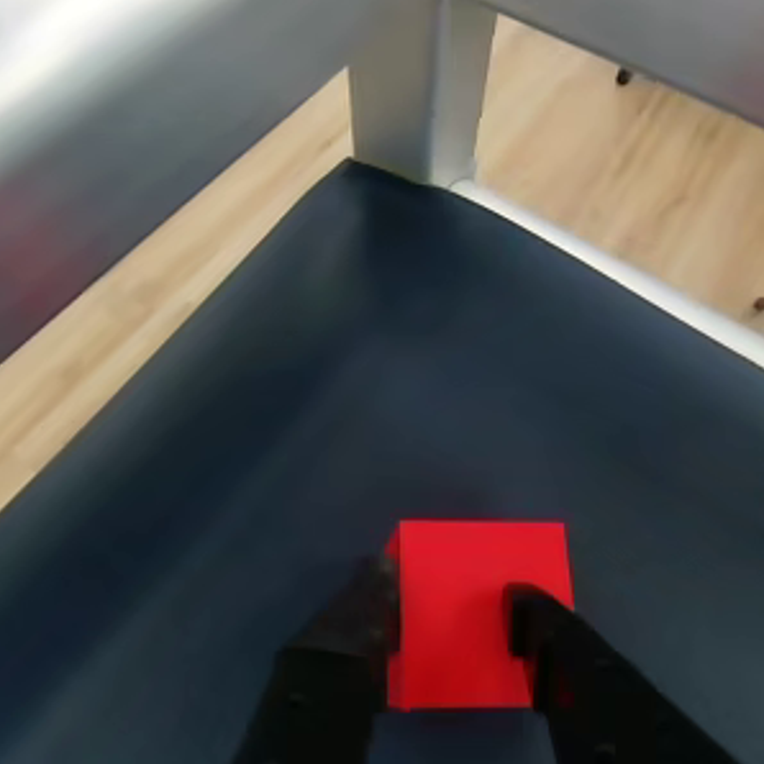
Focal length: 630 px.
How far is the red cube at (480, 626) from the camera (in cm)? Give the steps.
True span ≈ 3.2 cm
Edges: (479, 710), (482, 520)
Apparent span = √((482 - 479)² + (710 - 520)²) = 190 px
Distance = focal length × true span / apparent span = 630 × 3.2 / 190 = 10.6 cm
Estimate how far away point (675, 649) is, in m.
0.13
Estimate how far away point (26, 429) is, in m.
0.97
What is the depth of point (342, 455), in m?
0.14
